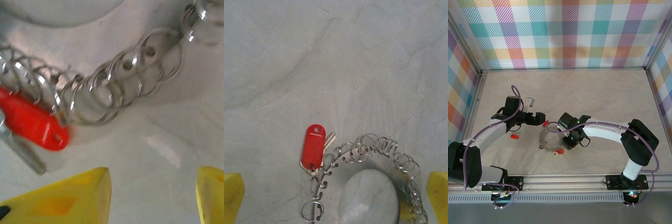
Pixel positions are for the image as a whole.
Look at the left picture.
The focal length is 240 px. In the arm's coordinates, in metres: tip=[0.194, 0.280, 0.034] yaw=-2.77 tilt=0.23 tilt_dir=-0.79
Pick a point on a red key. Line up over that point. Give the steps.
Red key: at (24, 118)
Where the gripper would land: (157, 147)
Offset right in the image ≈ -0.064 m
Offset up in the image ≈ 0.015 m
Image right, in the arm's axes = (cos(yaw), sin(yaw)) = (cos(-2.77), sin(-2.77)) = (-0.932, -0.363)
Image up, in the arm's axes = (-sin(yaw), cos(yaw)) = (0.363, -0.932)
Move = offset right · image right + offset up · image up = -0.064 · (-0.932, -0.363) + 0.015 · (0.363, -0.932) = (0.065, 0.009) m
Goal = tip + move = (0.194, 0.280) + (0.065, 0.009) = (0.259, 0.289) m
Distance to move = √(0.065² + 0.009²) = 0.066 m
Lined up before the move (within 0.02 m)? 0.066 ≥ 0.02, so no
